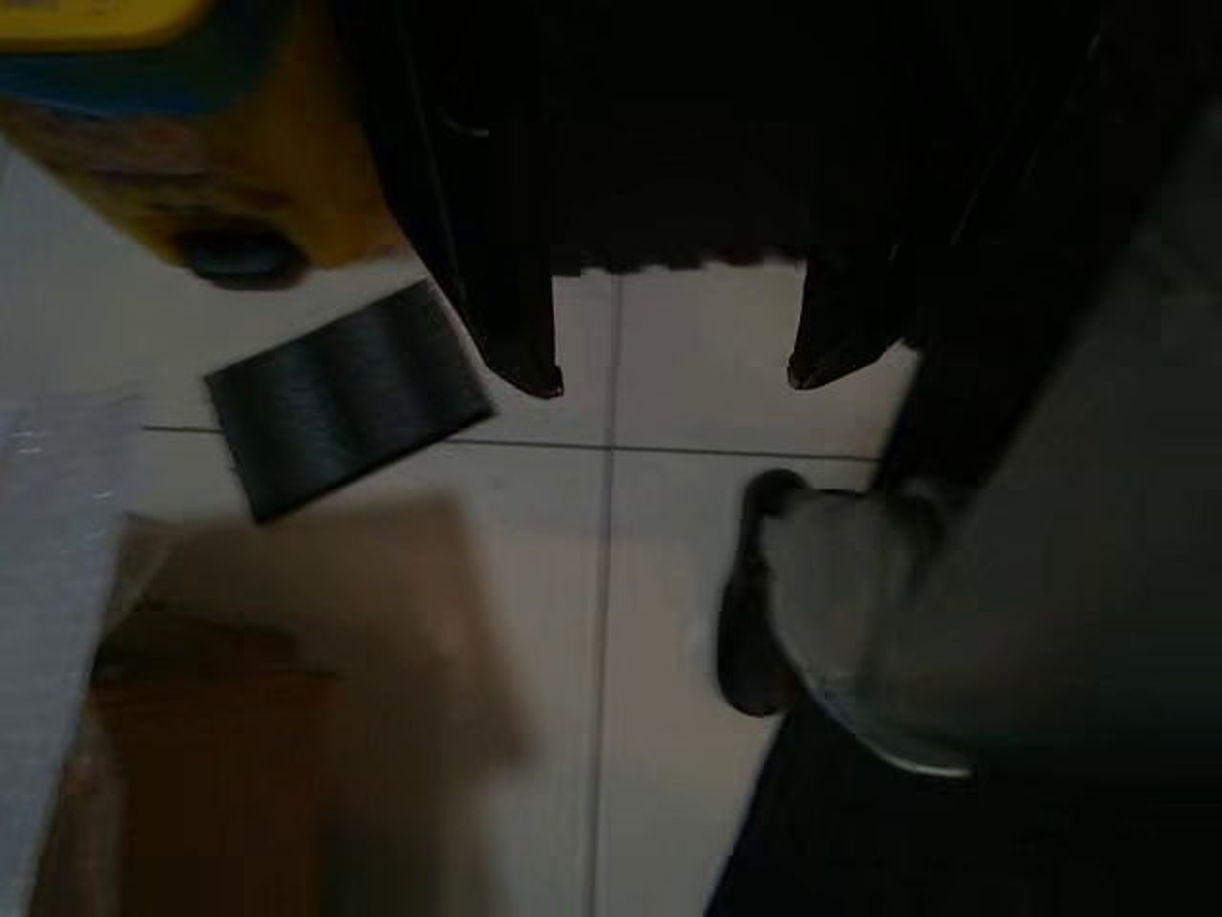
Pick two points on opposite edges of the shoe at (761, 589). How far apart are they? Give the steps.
Physical span ~ 18.5 cm
Endpoints: (758, 717), (765, 474)
Span in the image = sqrt((765 - 758)**2 + (717 - 474)**2) = 243 px
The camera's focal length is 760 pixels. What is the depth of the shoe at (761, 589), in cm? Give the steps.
Distance = focal length * physical span / span in the image = 760 * 18.5 / 243 = 57.9 cm
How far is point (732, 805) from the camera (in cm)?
55.8
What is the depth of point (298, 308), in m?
0.61
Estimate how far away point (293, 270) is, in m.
0.62
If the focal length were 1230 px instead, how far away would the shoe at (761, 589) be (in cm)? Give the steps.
Distance = focal length * physical span / span in the image = 1230 * 18.5 / 243 = 93.6 cm
